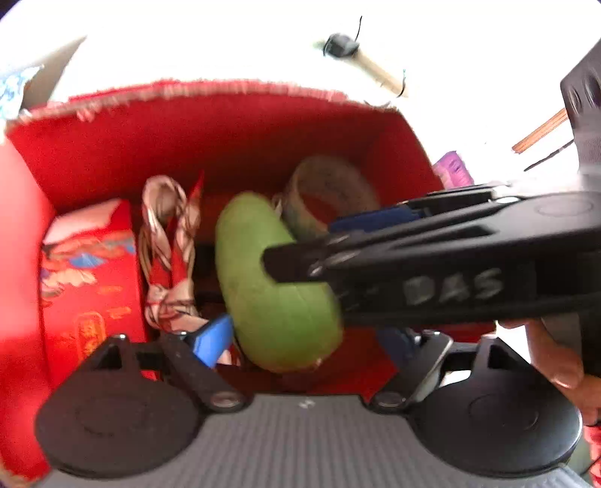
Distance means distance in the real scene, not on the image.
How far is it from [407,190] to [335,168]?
0.232ft

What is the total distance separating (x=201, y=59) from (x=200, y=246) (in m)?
0.301

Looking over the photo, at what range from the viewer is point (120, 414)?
0.043 meters

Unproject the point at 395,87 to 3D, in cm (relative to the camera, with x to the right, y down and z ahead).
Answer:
(16.3, -30.0, 43.8)

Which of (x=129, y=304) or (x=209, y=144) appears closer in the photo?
(x=129, y=304)

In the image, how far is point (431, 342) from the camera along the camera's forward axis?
0.086 m

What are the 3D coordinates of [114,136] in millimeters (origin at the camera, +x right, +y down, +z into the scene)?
(-130, -75, 142)

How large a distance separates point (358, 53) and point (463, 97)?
446mm

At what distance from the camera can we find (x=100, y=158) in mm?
153

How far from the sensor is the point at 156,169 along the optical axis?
0.624ft

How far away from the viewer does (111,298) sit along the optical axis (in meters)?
0.151

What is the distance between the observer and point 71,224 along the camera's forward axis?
0.507 ft

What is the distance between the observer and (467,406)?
5.1cm

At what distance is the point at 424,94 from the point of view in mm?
437

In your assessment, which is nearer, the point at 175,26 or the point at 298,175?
the point at 298,175

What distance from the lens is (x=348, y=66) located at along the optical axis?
1.430 feet

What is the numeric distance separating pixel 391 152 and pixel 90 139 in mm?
232

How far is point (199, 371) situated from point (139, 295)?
4.83 inches

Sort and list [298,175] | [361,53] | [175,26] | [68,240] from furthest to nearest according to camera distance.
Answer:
[361,53], [175,26], [298,175], [68,240]

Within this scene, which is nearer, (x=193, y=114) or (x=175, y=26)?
(x=193, y=114)

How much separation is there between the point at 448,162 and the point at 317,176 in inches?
5.92

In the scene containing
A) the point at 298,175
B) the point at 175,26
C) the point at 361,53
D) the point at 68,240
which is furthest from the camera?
the point at 361,53

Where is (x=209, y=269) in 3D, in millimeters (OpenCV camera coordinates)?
(-80, 18, 215)
